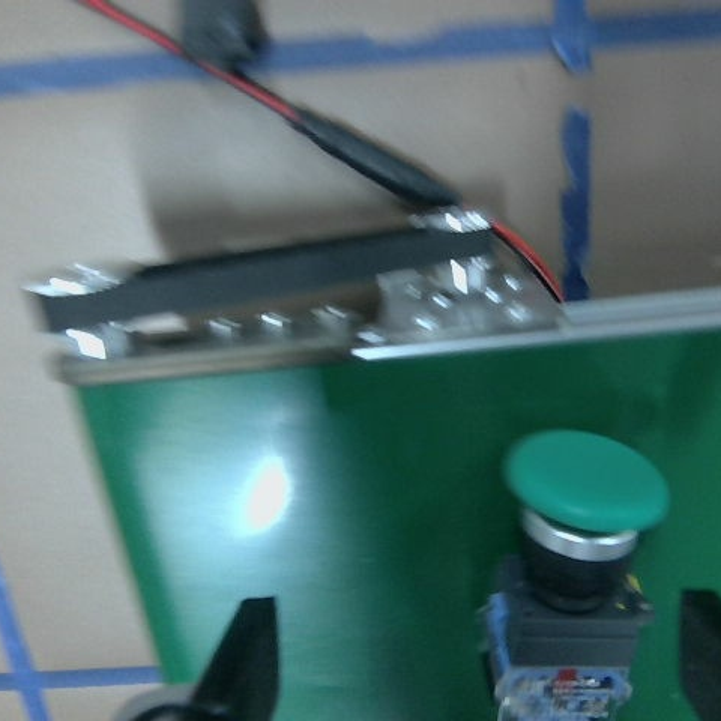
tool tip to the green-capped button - 46 millimeters
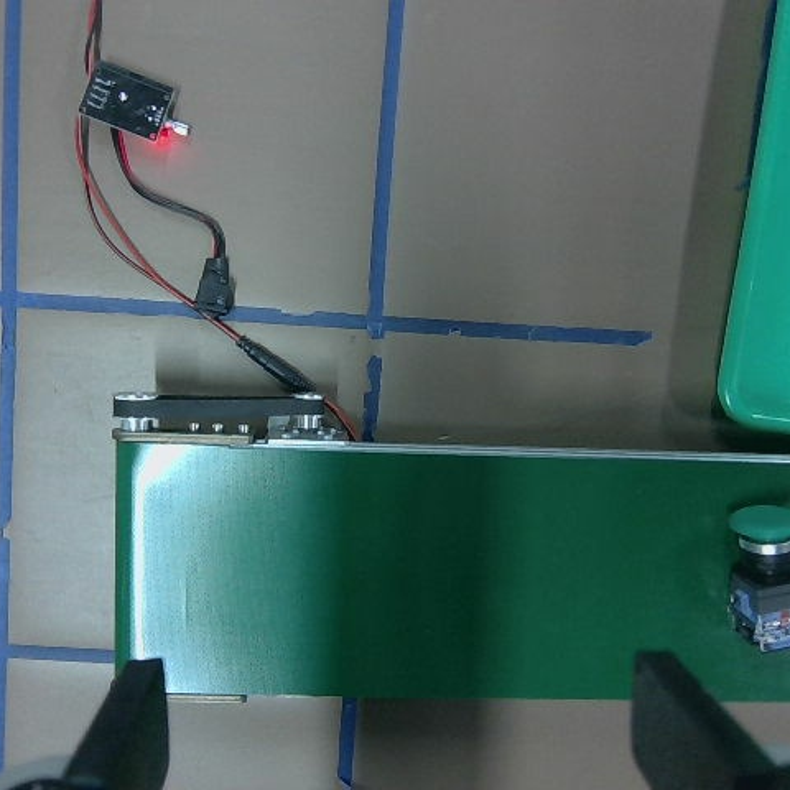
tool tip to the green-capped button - 364 millimeters
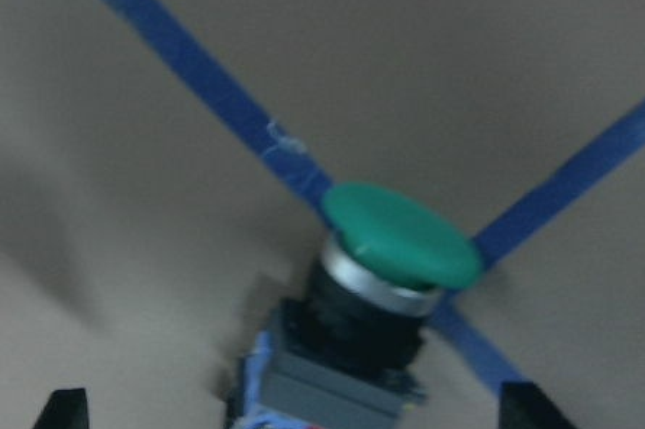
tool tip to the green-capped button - 49 millimeters
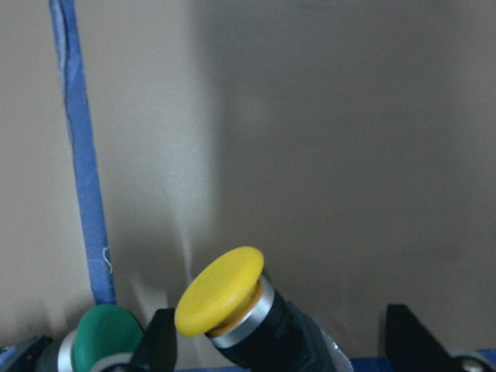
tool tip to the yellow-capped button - 52 millimeters
